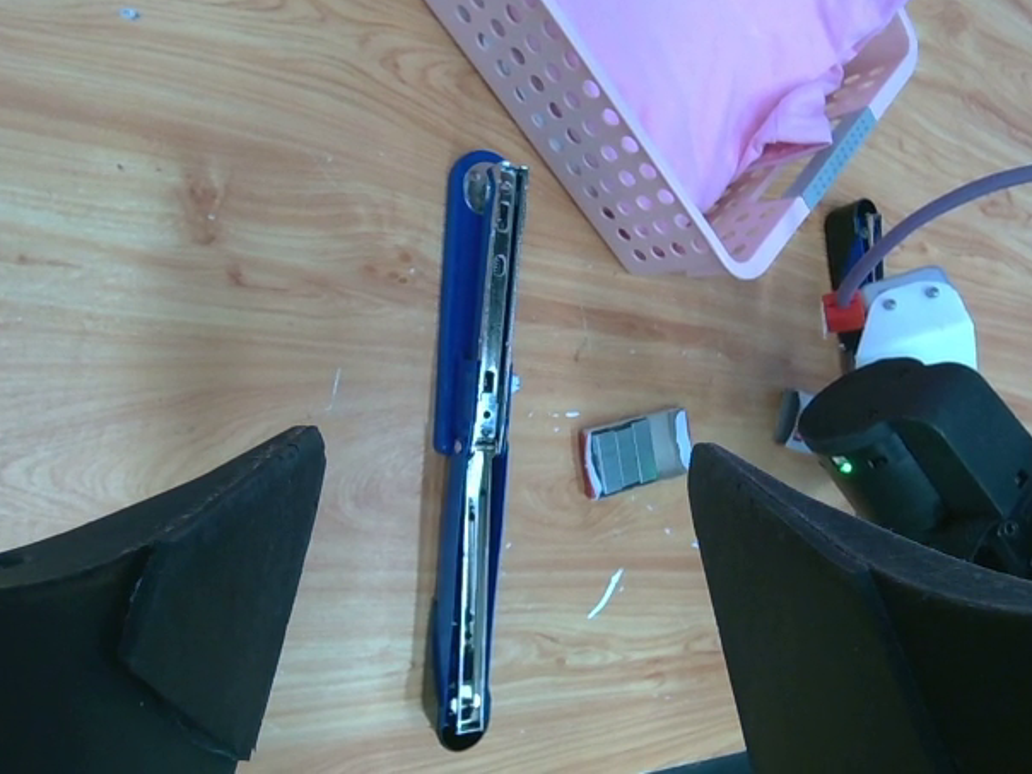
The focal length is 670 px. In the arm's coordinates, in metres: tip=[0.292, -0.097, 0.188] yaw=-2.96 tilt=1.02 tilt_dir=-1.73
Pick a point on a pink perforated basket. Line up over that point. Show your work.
Pink perforated basket: pixel (492, 4)
Going straight down, the gripper lands at: (325, 426)
Offset right in the picture ≈ 0.053 m
Offset up in the picture ≈ 0.188 m
Picture right, in the arm's axes = (cos(yaw), sin(yaw)) = (cos(-2.96), sin(-2.96)) = (-0.984, -0.181)
Picture up, in the arm's axes = (-sin(yaw), cos(yaw)) = (0.181, -0.984)
Move = offset right × picture right + offset up × picture up = 0.053 × (-0.984, -0.181) + 0.188 × (0.181, -0.984) = (-0.018, -0.195) m
New position = tip + move = (0.292, -0.097) + (-0.018, -0.195) = (0.274, -0.292) m
Length of the move = √((-0.018)² + (-0.195)²) = 0.196 m
Lined up before the move (within 0.02 m)? 0.196 ≥ 0.02, so no
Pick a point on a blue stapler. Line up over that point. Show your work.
Blue stapler: pixel (486, 200)
Going straight down, the gripper lands at: (325, 426)
Offset right in the picture ≈ 0.067 m
Offset up in the picture ≈ 0.110 m
Picture right, in the arm's axes = (cos(yaw), sin(yaw)) = (cos(-2.96), sin(-2.96)) = (-0.984, -0.181)
Picture up, in the arm's axes = (-sin(yaw), cos(yaw)) = (0.181, -0.984)
Move = offset right × picture right + offset up × picture up = 0.067 × (-0.984, -0.181) + 0.110 × (0.181, -0.984) = (-0.046, -0.120) m
New position = tip + move = (0.292, -0.097) + (-0.046, -0.120) = (0.246, -0.217) m
Length of the move = √((-0.046)² + (-0.120)²) = 0.129 m
Lined up before the move (within 0.02 m)? 0.129 ≥ 0.02, so no
